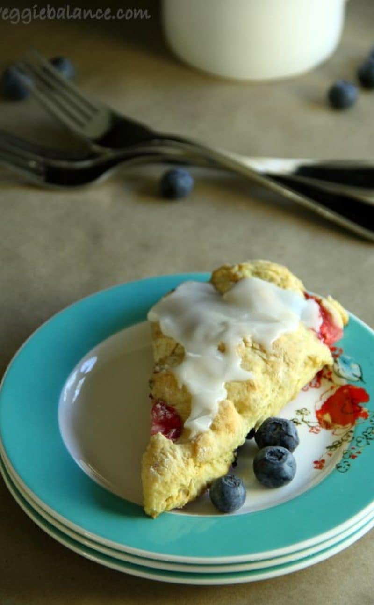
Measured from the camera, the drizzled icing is 418 mm away.
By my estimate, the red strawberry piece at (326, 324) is 443 mm from the camera.
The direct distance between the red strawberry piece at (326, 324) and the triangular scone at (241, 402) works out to 55 mm.
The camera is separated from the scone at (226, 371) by 408 mm.
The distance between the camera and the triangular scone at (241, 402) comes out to 404 mm.
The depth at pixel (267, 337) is 421 mm.
